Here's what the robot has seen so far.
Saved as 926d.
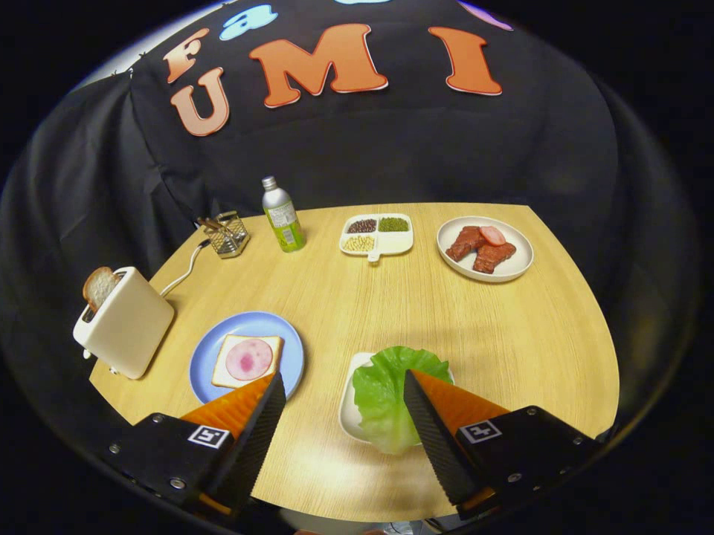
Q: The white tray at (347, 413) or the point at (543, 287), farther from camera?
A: point at (543, 287)
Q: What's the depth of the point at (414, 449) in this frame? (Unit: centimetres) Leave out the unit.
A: 19.2
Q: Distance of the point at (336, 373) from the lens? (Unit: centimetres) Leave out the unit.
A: 30.2
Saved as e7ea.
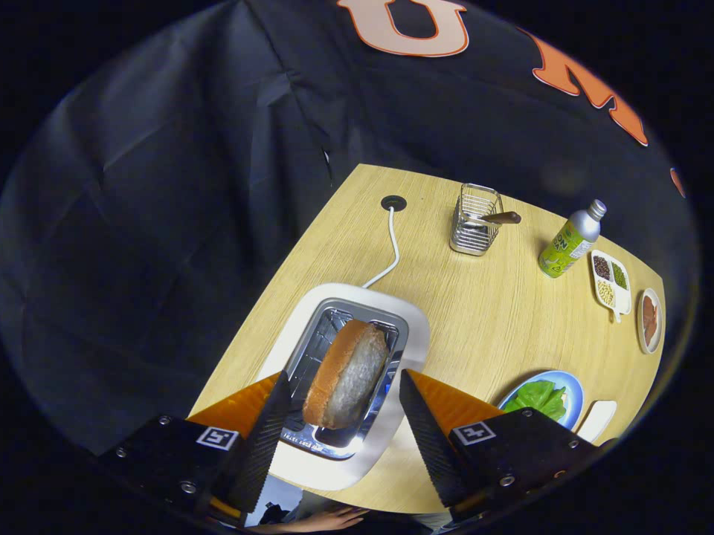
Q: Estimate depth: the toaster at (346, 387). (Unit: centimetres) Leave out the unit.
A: 12.5
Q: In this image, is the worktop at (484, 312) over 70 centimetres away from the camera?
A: No
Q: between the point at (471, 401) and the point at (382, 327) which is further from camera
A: point at (382, 327)
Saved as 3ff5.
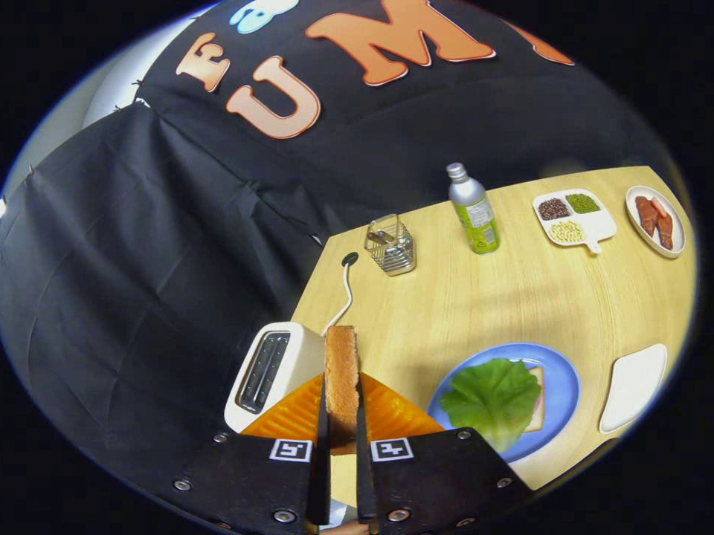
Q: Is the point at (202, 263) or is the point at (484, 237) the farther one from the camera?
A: point at (202, 263)
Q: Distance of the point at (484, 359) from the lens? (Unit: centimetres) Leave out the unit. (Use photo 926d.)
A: 27.5
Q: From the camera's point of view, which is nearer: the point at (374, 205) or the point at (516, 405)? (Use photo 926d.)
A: point at (516, 405)
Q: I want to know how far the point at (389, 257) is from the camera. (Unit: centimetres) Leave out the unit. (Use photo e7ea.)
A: 43.7
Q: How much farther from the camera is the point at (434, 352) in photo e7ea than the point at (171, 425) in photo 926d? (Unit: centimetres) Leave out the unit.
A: 27.6
